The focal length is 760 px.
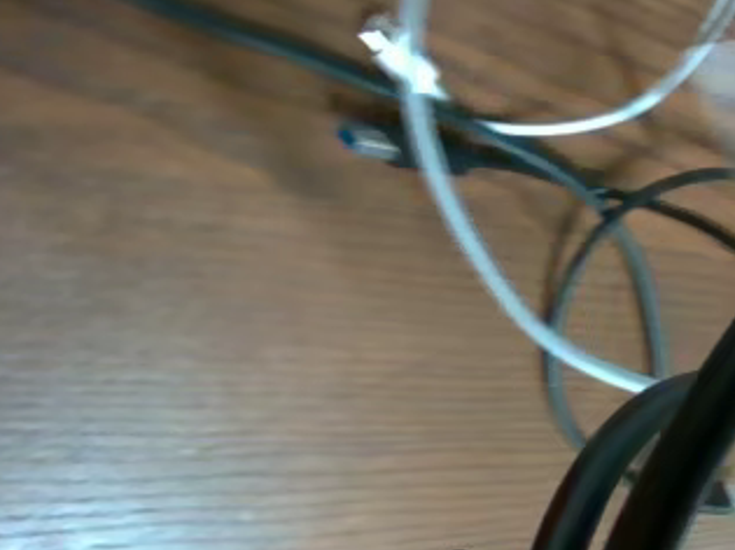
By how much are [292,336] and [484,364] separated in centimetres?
6.5

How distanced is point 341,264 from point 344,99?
0.153 ft

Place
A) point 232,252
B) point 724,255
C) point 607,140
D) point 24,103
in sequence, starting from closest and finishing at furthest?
point 24,103 < point 232,252 < point 607,140 < point 724,255

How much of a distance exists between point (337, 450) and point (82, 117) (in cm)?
11.2

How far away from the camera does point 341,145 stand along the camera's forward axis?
223mm

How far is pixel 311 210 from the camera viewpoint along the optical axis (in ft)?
0.728

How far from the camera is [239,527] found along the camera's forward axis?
22.3 centimetres

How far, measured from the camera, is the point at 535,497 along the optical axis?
26.2 cm

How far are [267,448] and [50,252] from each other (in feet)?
0.248

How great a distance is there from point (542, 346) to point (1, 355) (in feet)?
0.513

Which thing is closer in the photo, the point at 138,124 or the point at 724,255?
the point at 138,124

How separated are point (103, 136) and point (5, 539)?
10.2cm

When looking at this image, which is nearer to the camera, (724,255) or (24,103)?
(24,103)

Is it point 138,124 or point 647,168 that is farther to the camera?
point 647,168

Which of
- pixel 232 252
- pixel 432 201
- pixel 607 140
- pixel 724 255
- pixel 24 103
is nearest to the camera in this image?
pixel 24 103

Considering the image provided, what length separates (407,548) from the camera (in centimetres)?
24.4

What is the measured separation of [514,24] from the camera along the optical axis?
0.241m

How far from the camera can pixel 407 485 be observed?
0.793ft

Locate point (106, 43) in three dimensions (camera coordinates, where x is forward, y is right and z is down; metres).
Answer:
(0.200, -0.061, -0.055)

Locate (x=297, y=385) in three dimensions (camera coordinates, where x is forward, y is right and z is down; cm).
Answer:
(22.5, -1.9, 3.2)

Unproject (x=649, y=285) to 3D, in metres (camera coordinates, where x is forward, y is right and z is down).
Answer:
(0.273, 0.106, 0.004)

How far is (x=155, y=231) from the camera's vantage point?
0.680 feet

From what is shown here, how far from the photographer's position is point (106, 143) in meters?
0.202
